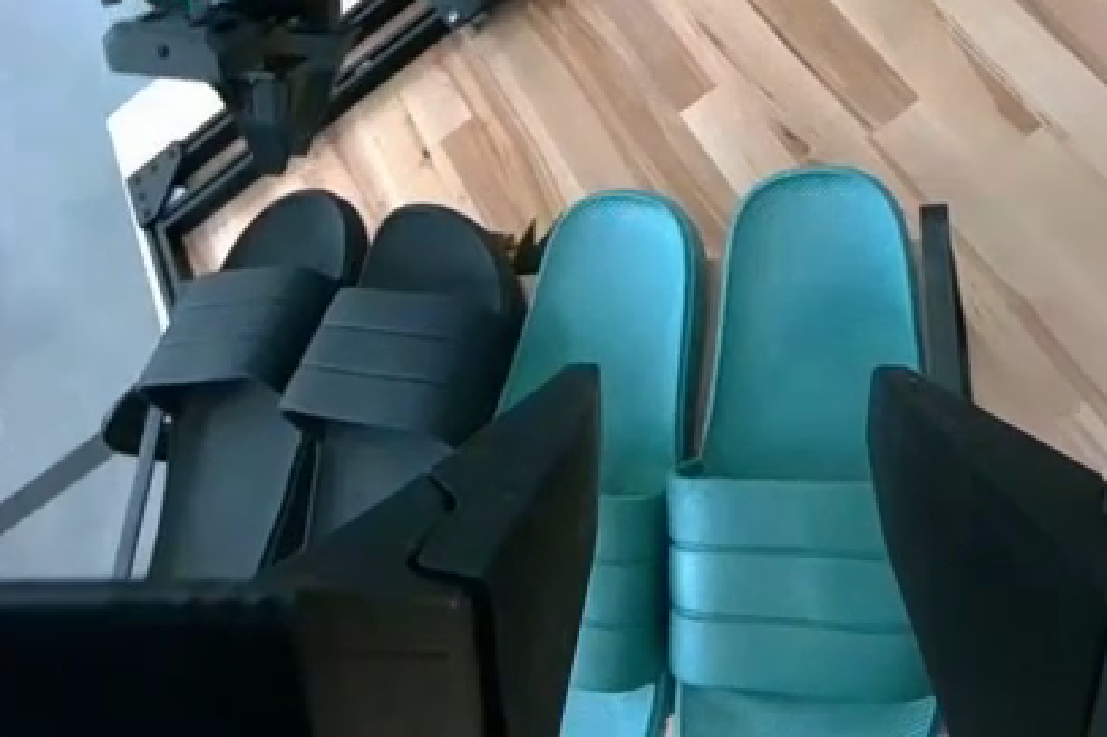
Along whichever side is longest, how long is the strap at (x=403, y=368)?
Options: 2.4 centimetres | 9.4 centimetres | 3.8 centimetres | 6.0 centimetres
9.4 centimetres
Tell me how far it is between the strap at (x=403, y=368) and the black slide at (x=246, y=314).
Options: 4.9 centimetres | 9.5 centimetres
9.5 centimetres
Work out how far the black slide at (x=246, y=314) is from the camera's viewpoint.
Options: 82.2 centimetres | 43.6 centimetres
43.6 centimetres
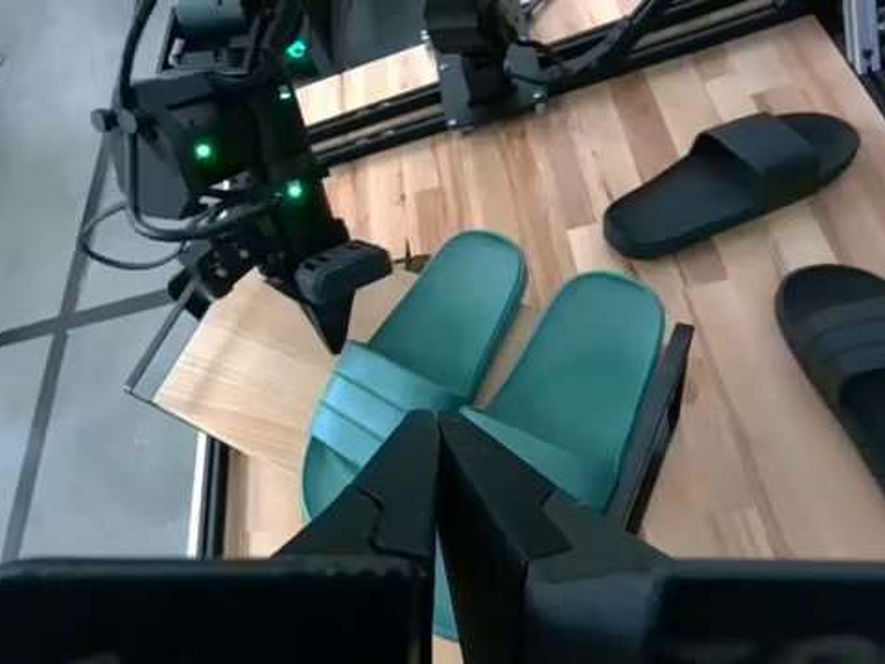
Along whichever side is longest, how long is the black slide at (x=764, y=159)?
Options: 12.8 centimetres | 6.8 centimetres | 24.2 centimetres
24.2 centimetres
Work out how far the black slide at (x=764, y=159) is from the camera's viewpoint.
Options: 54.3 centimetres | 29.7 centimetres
54.3 centimetres
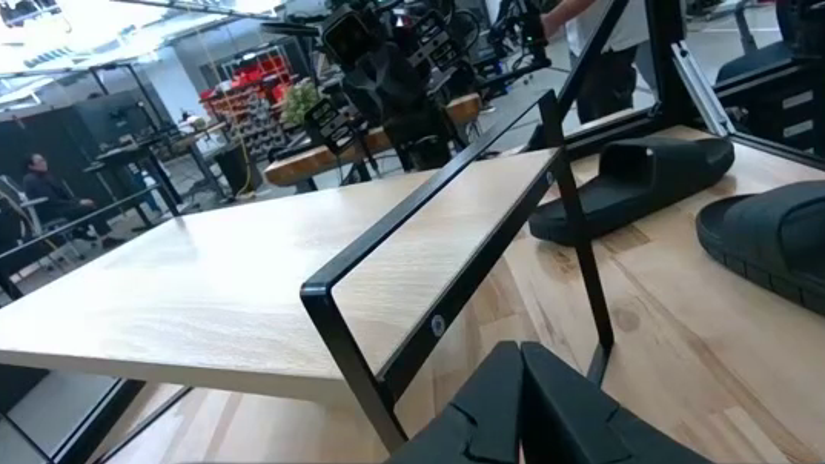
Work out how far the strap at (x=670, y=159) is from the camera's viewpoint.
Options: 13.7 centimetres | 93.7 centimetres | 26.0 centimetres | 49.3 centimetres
49.3 centimetres
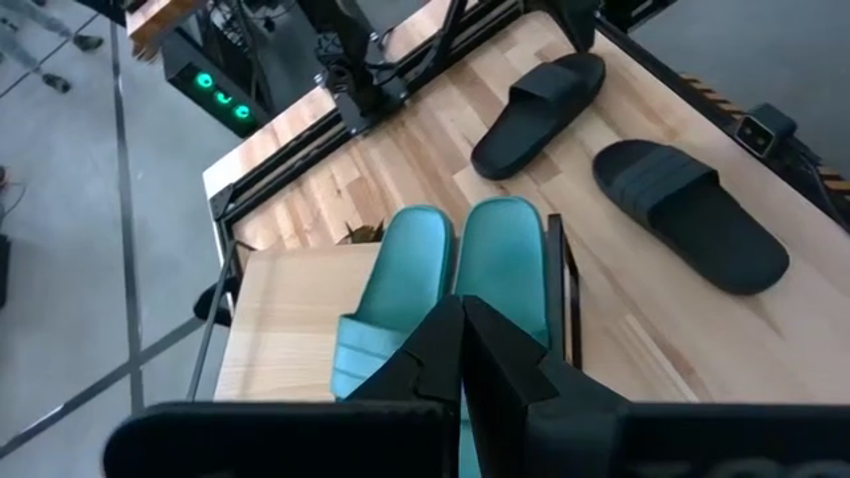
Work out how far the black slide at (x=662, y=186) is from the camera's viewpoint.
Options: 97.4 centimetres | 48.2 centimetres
48.2 centimetres
